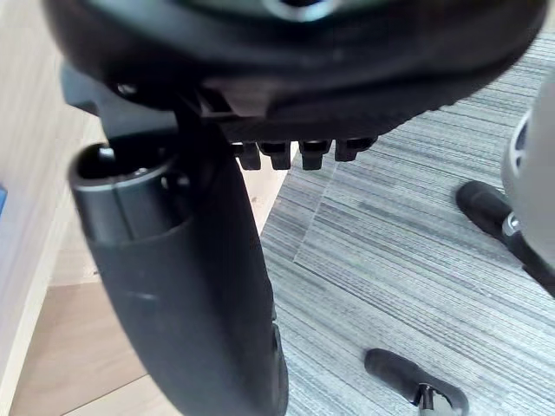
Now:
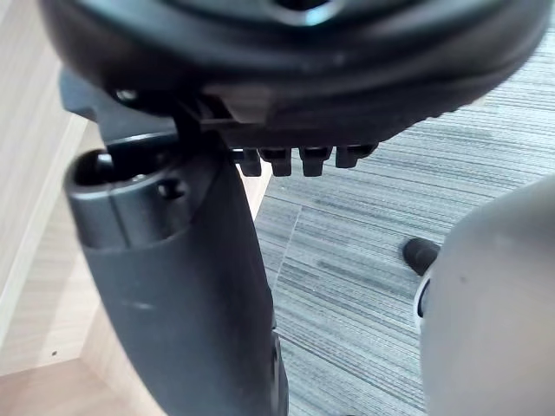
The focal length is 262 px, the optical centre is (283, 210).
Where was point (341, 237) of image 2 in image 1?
[388, 177]
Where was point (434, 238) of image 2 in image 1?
[493, 182]
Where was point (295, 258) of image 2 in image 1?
[334, 199]
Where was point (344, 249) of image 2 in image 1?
[390, 190]
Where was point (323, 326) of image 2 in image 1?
[358, 265]
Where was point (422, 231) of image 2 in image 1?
[481, 174]
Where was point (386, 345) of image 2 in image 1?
[423, 287]
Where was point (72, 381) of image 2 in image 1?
hidden
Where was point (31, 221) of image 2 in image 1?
hidden
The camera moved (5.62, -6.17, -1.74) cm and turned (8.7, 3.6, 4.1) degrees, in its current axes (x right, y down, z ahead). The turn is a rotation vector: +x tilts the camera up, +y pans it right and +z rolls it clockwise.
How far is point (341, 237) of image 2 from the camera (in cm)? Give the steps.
Same point in image 1: (388, 177)
Lens distortion: small
Corrected for the turn = (388, 177) rotated by (-8.7, -3.6, -4.1) degrees = (367, 211)
Parallax in x = 367 − 341 = 26 px
Pixels from centre = 367 − 283 = 84 px
Depth = (focal length × move right − pixels from centre × move ahead) ÷ parallax = (262 × 5.62 − 84 × (-1.74)) ÷ 26 = (1472.44 − (-146.16)) ÷ 26 = 1618.6 ÷ 26 = 62.3 cm
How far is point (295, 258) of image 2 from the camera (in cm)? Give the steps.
Same point in image 1: (334, 199)
Lens distortion: small
Corrected for the turn = (334, 199) rotated by (-8.7, -3.6, -4.1) degrees = (318, 236)
Parallax in x = 318 − 295 = 23 px
Pixels from centre = 318 − 283 = 35 px
Depth = (focal length × move right − pixels from centre × move ahead) ÷ parallax = (262 × 5.62 − 35 × (-1.74)) ÷ 23 = (1472.44 − (-60.9)) ÷ 23 = 1533.34 ÷ 23 = 66.7 cm
